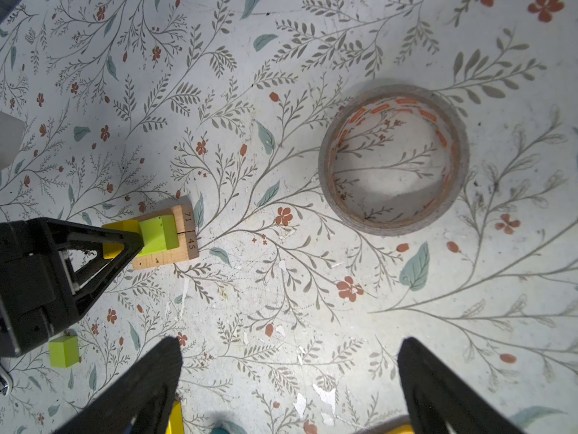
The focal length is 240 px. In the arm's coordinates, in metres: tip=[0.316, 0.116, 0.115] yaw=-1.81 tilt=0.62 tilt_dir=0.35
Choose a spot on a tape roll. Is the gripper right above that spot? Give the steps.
Tape roll: pixel (400, 118)
Going straight down, the gripper lands at: (336, 284)
Offset right in the picture ≈ 0.048 m
Offset up in the picture ≈ 0.117 m
Picture right, in the arm's axes = (cos(yaw), sin(yaw)) = (cos(-1.81), sin(-1.81)) = (-0.237, -0.972)
Picture up, in the arm's axes = (-sin(yaw), cos(yaw)) = (0.972, -0.237)
Move = offset right × picture right + offset up × picture up = 0.048 × (-0.237, -0.972) + 0.117 × (0.972, -0.237) = (0.102, -0.074) m
New position = tip + move = (0.316, 0.116) + (0.102, -0.074) = (0.418, 0.042) m
Distance to move = √(0.102² + (-0.074)²) = 0.126 m
Lined up (within 0.02 m)? 0.126 ≥ 0.02, so no
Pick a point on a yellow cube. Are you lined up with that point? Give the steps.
Yellow cube: pixel (128, 225)
Going straight down, the gripper lands at: (336, 284)
Offset right in the picture ≈ -0.186 m
Offset up in the picture ≈ 0.044 m
Picture right, in the arm's axes = (cos(yaw), sin(yaw)) = (cos(-1.81), sin(-1.81)) = (-0.237, -0.972)
Picture up, in the arm's axes = (-sin(yaw), cos(yaw)) = (0.972, -0.237)
Move = offset right × picture right + offset up × picture up = -0.186 × (-0.237, -0.972) + 0.044 × (0.972, -0.237) = (0.087, 0.170) m
New position = tip + move = (0.316, 0.116) + (0.087, 0.170) = (0.403, 0.286) m
Distance to move = √(0.087² + 0.170²) = 0.191 m
Lined up (within 0.02 m)? 0.191 ≥ 0.02, so no
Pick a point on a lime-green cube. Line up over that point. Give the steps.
Lime-green cube: pixel (63, 345)
Going straight down, the gripper lands at: (336, 284)
Offset right in the picture ≈ -0.331 m
Offset up in the picture ≈ -0.094 m
Picture right, in the arm's axes = (cos(yaw), sin(yaw)) = (cos(-1.81), sin(-1.81)) = (-0.237, -0.972)
Picture up, in the arm's axes = (-sin(yaw), cos(yaw)) = (0.972, -0.237)
Move = offset right × picture right + offset up × picture up = -0.331 × (-0.237, -0.972) + (-0.094) × (0.972, -0.237) = (-0.013, 0.344) m
New position = tip + move = (0.316, 0.116) + (-0.013, 0.344) = (0.303, 0.460) m
Distance to move = √((-0.013)² + 0.344²) = 0.344 m
Already lined up (within 0.02 m)? 0.344 ≥ 0.02, so no
